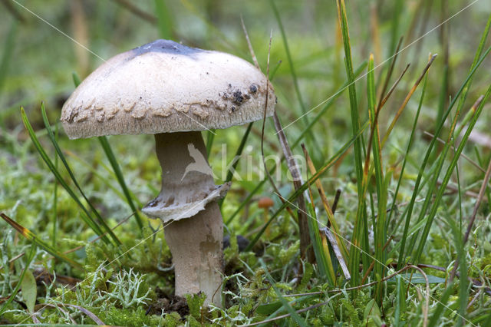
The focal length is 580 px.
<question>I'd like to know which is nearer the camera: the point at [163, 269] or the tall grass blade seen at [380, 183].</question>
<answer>The tall grass blade seen at [380, 183]</answer>
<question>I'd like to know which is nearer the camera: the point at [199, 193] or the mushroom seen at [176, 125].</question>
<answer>The mushroom seen at [176, 125]</answer>
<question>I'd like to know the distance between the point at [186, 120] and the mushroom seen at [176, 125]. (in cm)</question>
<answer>~0.3cm</answer>
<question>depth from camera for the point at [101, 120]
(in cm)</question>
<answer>~14.2cm</answer>
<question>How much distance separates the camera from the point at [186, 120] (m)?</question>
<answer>~0.142m</answer>
